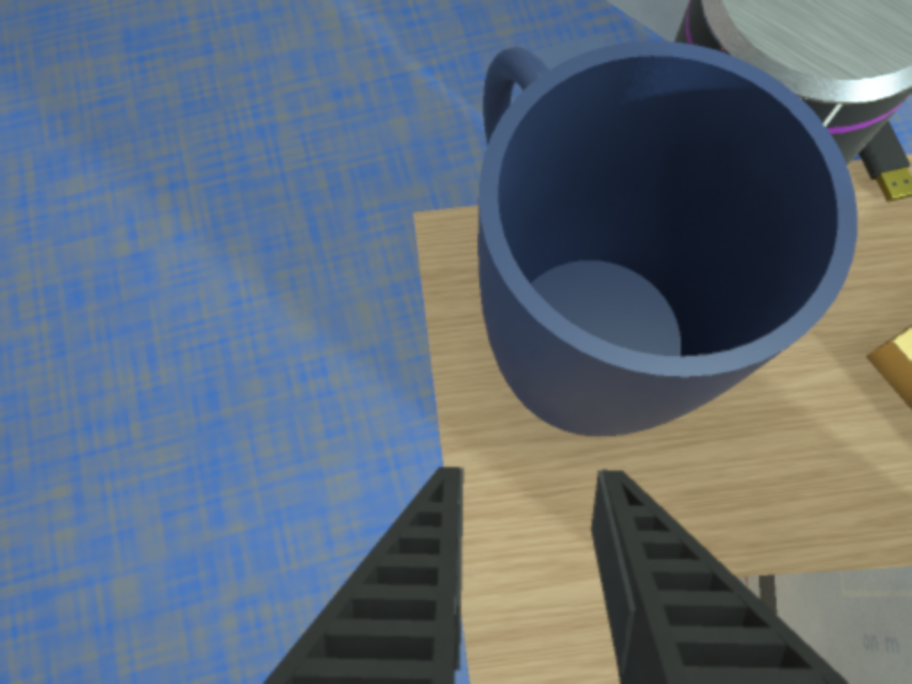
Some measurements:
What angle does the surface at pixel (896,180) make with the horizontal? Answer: 1°
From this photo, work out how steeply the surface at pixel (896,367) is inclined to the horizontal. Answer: 90°
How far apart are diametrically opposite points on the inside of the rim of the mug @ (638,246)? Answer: 8.5 cm
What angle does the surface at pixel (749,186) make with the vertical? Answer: 2°
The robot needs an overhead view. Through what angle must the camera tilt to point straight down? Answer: 18°
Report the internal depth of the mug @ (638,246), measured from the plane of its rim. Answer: 11.4 cm
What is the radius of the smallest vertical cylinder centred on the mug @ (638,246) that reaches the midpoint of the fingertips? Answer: 9.1 cm
